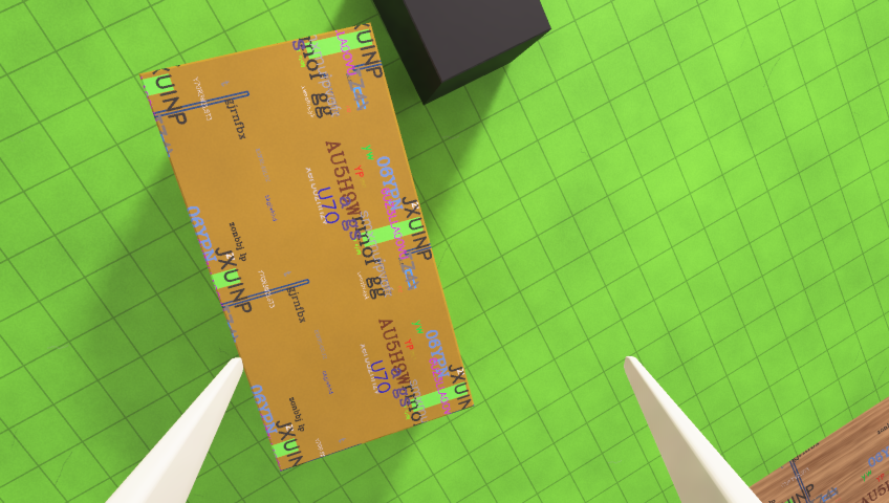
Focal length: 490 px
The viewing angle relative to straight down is 13 degrees.
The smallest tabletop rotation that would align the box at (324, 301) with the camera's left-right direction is 75 degrees.
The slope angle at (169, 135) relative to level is 2 degrees.
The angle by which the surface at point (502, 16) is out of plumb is 90 degrees.
